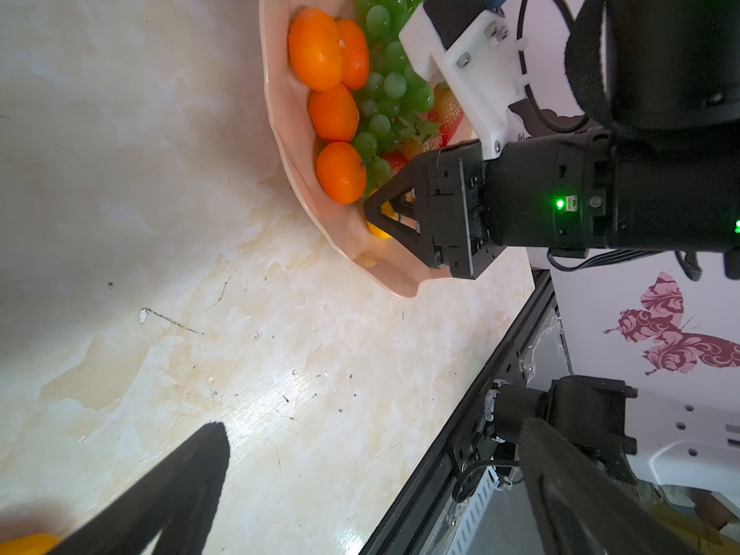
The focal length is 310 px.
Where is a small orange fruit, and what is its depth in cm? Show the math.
Pixel: (340, 163)
Endpoints: (320, 183), (363, 162)
Apparent span = sqrt((363 - 320)^2 + (183 - 162)^2) = 48 px
True span ≈ 3.5 cm
Distance from the camera = focal length * true span / apparent span = 310 * 3.5 / 48 = 22.6 cm
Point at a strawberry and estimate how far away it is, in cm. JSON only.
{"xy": [447, 112], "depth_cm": 27.9}
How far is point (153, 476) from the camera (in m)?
0.073
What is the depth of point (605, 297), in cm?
57.1
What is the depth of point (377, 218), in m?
0.235
